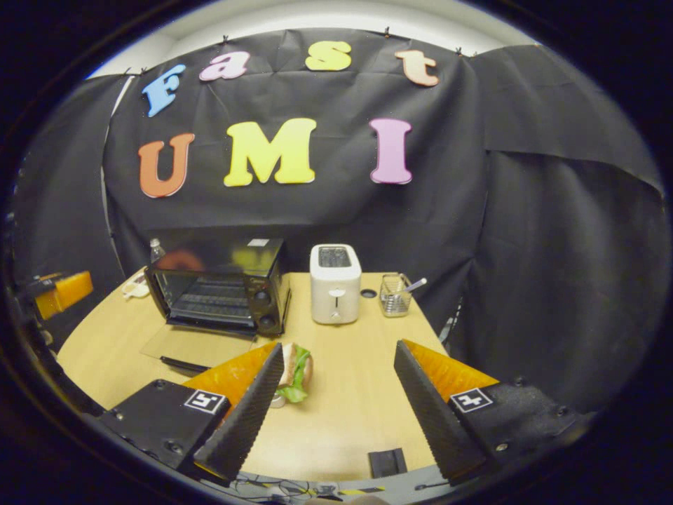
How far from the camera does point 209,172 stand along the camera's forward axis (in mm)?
719

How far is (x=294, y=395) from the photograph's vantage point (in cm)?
24.8

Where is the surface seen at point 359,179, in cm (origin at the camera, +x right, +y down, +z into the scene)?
(8.3, -29.5, 77.0)

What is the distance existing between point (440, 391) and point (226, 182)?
906 mm

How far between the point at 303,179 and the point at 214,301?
553mm

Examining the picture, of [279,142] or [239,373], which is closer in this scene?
[239,373]

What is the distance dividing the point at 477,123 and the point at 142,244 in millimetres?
1612

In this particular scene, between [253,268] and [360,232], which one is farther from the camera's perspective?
[360,232]

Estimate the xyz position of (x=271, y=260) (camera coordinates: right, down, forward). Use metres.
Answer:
(-0.145, 0.020, 0.490)

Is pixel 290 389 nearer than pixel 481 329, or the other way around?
pixel 290 389

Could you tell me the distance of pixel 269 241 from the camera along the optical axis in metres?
0.61

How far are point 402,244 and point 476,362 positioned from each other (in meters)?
0.68

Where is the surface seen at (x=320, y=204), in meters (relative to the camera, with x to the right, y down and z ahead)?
(-0.059, -0.197, 0.798)

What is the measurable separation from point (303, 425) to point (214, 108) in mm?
1152

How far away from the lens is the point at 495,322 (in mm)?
670

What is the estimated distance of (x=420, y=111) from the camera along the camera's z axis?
665mm

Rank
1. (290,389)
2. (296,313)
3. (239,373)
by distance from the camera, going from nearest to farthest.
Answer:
(239,373), (290,389), (296,313)

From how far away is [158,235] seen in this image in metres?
0.77

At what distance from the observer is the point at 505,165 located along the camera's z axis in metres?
0.61

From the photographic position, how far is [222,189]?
75.3 cm

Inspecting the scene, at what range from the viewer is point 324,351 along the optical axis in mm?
452

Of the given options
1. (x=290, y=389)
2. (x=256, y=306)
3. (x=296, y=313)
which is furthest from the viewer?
(x=296, y=313)

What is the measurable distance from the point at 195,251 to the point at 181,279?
10.3cm
